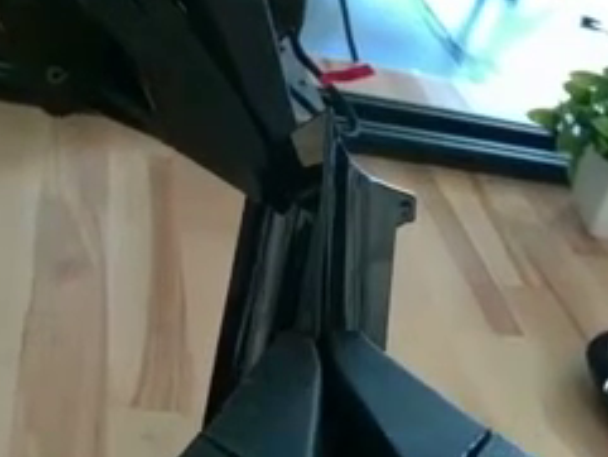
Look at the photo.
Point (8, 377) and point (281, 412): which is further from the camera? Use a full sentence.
Seen from the camera, of point (8, 377) and point (281, 412) the further one is point (8, 377).
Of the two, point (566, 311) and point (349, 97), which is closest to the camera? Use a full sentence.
Out of point (566, 311) and point (349, 97), closest to the camera is point (566, 311).
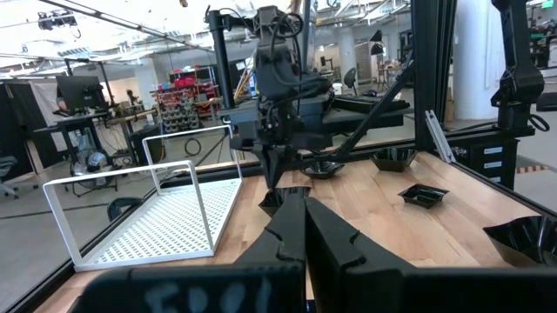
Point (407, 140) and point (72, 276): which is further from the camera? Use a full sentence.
Seen from the camera, of point (407, 140) and point (72, 276) the further one is point (407, 140).
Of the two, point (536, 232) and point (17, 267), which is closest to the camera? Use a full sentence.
Out of point (536, 232) and point (17, 267), closest to the camera is point (536, 232).
